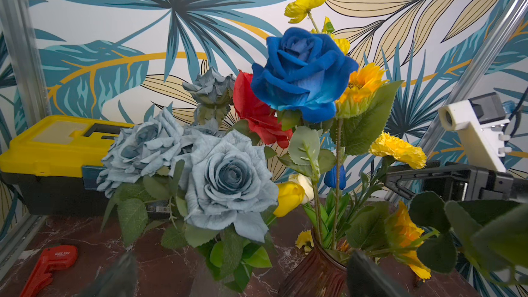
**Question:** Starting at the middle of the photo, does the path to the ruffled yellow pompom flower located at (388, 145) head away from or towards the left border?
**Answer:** away from

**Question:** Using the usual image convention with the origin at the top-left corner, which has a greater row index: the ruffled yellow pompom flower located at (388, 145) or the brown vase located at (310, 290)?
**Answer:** the brown vase

